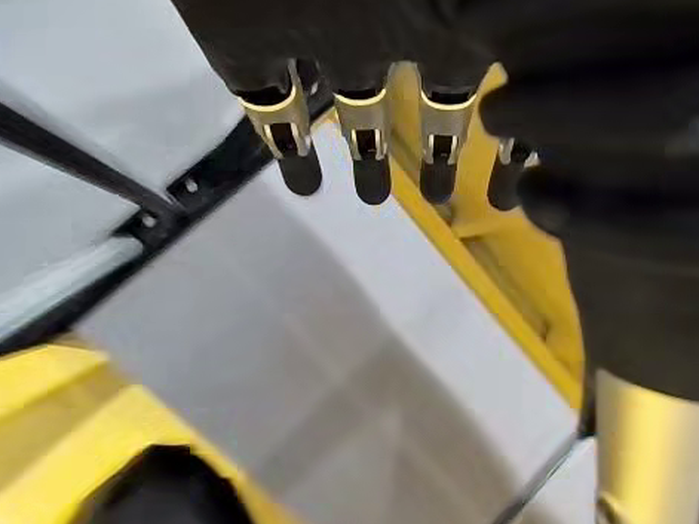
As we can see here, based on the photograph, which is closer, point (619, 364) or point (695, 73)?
point (695, 73)

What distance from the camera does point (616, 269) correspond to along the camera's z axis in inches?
2.46

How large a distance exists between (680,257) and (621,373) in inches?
0.96

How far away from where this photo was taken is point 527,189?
73 millimetres

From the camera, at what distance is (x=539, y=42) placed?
59mm

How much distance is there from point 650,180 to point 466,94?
0.09 m

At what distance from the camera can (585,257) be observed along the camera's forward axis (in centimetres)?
6.6

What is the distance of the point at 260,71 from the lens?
10.4cm

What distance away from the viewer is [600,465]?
0.274 ft

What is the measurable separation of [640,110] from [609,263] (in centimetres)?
2.0

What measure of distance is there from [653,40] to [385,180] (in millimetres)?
143

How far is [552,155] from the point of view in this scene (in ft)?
0.21

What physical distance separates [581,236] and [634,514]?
0.06 meters

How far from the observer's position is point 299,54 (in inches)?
3.52

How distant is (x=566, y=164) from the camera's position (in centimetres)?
6.4

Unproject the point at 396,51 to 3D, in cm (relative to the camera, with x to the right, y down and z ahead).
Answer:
(0.8, -3.4, 8.0)

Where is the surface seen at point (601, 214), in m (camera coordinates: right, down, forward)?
(0.034, -0.006, 0.061)

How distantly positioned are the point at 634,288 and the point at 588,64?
30 millimetres

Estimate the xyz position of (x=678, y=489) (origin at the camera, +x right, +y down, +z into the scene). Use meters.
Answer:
(0.055, 0.038, 0.070)
